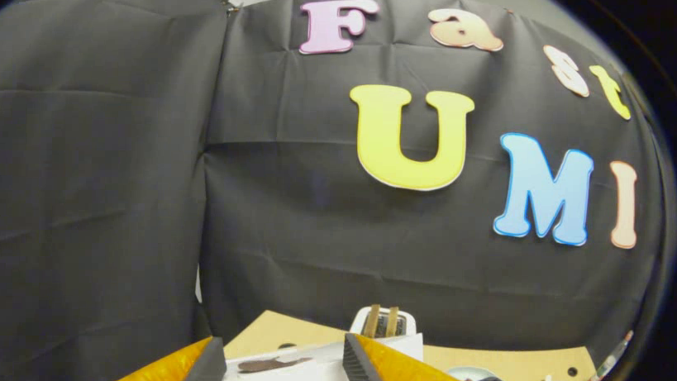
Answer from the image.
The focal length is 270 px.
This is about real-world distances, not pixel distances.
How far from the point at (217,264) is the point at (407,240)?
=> 684 mm
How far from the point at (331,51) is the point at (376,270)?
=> 821 mm
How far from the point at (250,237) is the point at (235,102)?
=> 584 mm
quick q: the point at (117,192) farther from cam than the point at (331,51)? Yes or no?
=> no
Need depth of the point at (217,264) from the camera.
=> 872 mm
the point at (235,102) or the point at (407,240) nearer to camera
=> the point at (407,240)
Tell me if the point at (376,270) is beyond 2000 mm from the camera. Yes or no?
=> no
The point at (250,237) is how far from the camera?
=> 835 mm
